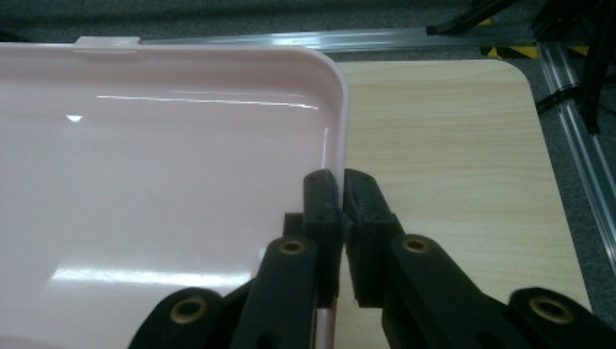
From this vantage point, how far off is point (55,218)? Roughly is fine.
173 mm
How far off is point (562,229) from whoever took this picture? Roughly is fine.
203 mm
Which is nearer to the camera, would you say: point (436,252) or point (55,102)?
Point (436,252)
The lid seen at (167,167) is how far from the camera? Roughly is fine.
176 mm
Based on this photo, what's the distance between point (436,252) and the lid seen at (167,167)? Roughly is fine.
153 mm
